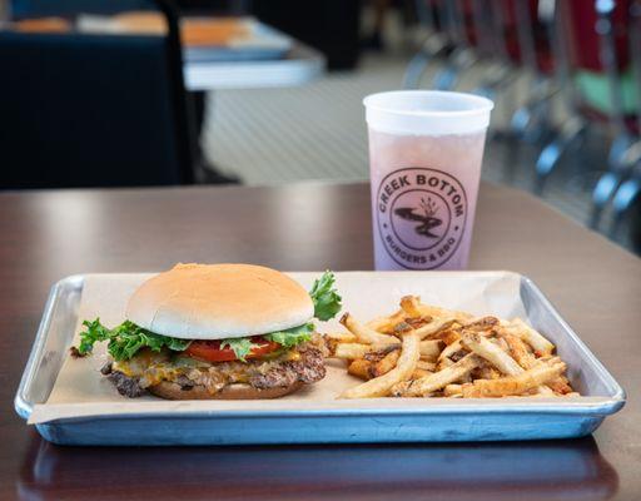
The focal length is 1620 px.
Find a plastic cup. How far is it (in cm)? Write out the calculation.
Location: (425, 175)
Opposite edges: (420, 268), (430, 90)
Span in pixels = √((430 - 420)² + (268 - 90)²) = 178 px
Physical span ≈ 12.6 cm
Distance from the camera = focal length · physical span / span in pixels = 1620 · 12.6 / 178 = 114.7 cm
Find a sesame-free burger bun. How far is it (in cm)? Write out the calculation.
Location: (218, 302)
Opposite edges: (128, 304), (311, 299)
Span in pixels = √((311 - 128)² + (304 - 299)²) = 183 px
Physical span ≈ 10.7 cm
Distance from the camera = focal length · physical span / span in pixels = 1620 · 10.7 / 183 = 94.7 cm
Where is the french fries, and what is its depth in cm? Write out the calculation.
Location: (447, 356)
Opposite edges: (324, 346), (565, 366)
Span in pixels = √((565 - 324)² + (366 - 346)²) = 242 px
Physical span ≈ 14.4 cm
Distance from the camera = focal length · physical span / span in pixels = 1620 · 14.4 / 242 = 96.4 cm
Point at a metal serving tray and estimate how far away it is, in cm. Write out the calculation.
Location: (326, 417)
Opposite edges: (15, 397), (621, 402)
Span in pixels = √((621 - 15)² + (402 - 397)²) = 606 px
Physical span ≈ 32.7 cm
Distance from the camera = focal length · physical span / span in pixels = 1620 · 32.7 / 606 = 87.4 cm
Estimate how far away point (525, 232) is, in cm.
133.8
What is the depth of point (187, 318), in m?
0.931
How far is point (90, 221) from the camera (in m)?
1.368
